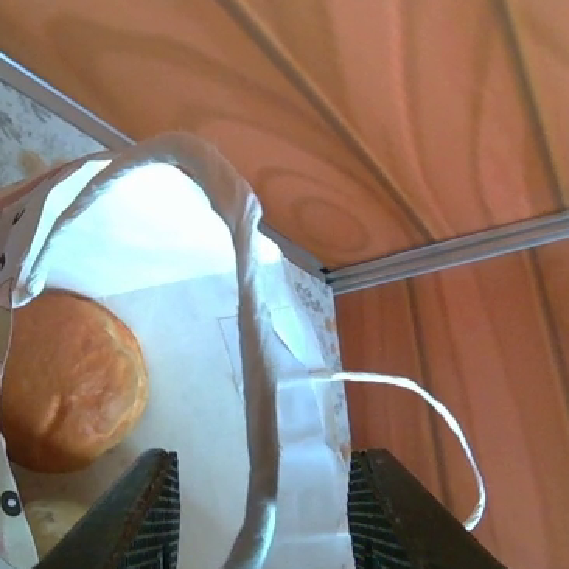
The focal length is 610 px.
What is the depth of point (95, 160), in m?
0.177
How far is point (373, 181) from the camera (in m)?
0.837
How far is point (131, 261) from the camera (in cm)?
28.3
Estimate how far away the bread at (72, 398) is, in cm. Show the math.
True size: about 8.5 cm
Edges: (61, 471), (89, 301)
Apparent size = sqrt((89 - 61)^2 + (471 - 301)^2) = 172 px
Depth = focal length * true size / apparent size = 610 * 8.5 / 172 = 30.1 cm
